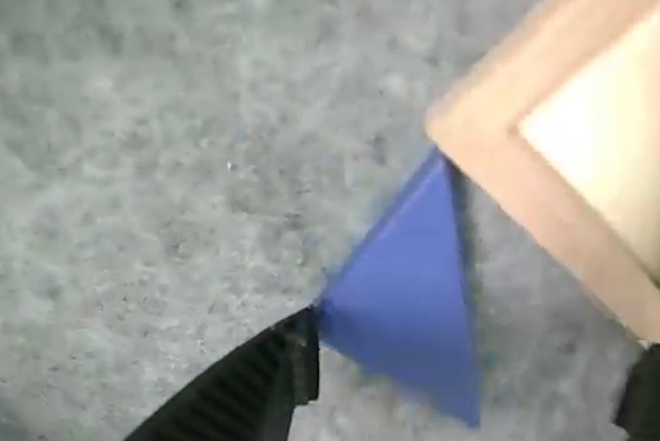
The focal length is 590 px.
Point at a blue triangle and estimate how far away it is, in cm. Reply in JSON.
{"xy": [414, 296], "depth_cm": 11.8}
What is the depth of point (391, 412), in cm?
14.7
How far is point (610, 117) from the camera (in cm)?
10.6
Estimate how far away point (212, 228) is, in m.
0.124
